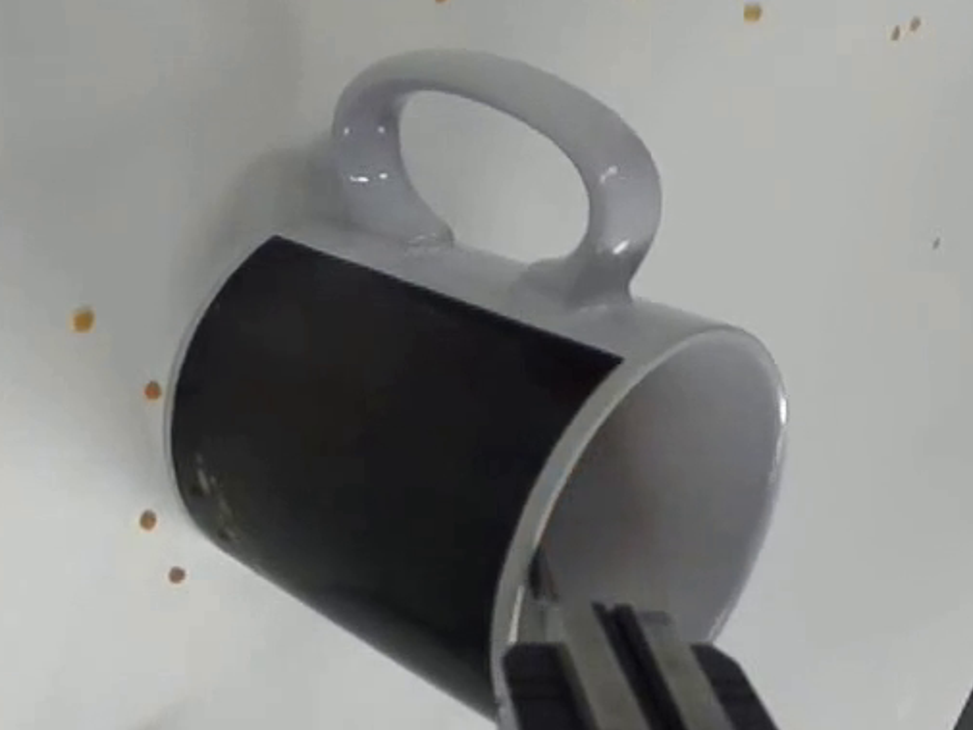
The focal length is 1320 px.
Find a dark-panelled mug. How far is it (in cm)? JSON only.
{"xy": [463, 424], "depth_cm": 22.9}
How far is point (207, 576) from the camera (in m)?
0.312
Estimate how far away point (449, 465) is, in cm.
22.8
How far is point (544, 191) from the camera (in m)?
0.344
